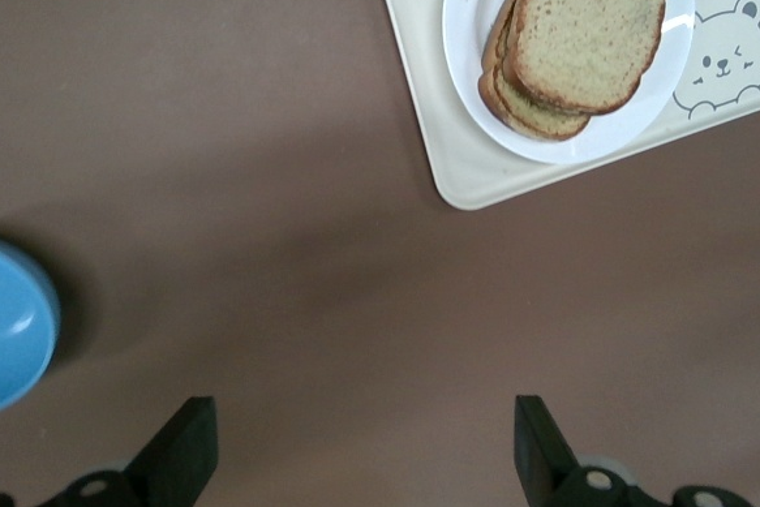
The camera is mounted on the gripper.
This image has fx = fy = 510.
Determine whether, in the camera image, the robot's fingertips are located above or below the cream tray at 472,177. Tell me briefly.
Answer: In the camera image, the robot's fingertips are below the cream tray at 472,177.
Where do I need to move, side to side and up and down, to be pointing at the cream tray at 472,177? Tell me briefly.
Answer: About 0.075 meters to the right and 0.071 meters up.
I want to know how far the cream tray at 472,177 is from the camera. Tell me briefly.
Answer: It's roughly 0.447 meters from the lens.
